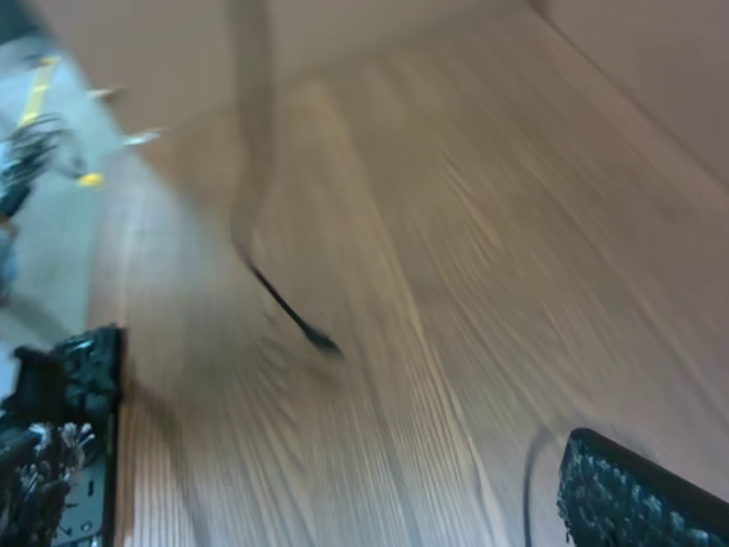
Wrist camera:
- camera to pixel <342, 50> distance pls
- roughly 0.861 meters
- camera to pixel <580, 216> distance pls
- roughly 0.602 meters
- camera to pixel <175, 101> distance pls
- roughly 0.838 meters
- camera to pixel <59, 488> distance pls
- roughly 0.088 meters
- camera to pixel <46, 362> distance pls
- roughly 0.424 meters
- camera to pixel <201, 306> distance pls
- roughly 0.621 meters
